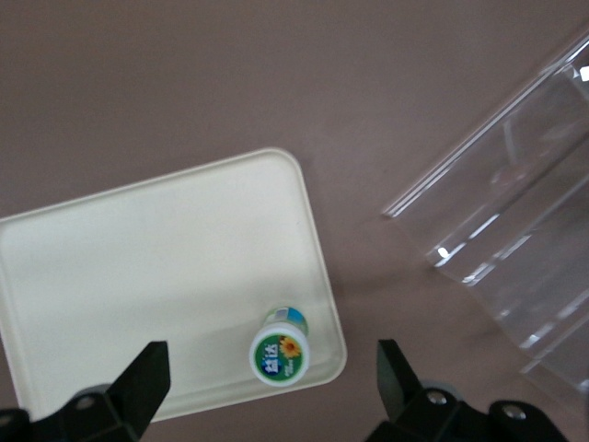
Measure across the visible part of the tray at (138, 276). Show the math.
Actual span: about 27.3 cm
Opposite edges: (133, 184), (192, 413)
Span in pixels = sqrt((192 - 133)^2 + (413 - 184)^2) = 236 px
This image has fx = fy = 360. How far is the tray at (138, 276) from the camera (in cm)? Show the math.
Depth = focal length * actual span / span in pixels = 360 * 27.3 / 236 = 41.6 cm
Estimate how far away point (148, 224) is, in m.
0.405
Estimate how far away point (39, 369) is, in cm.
41.4
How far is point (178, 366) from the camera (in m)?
0.407
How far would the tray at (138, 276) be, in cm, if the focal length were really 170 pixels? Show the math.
Depth = focal length * actual span / span in pixels = 170 * 27.3 / 236 = 19.7 cm
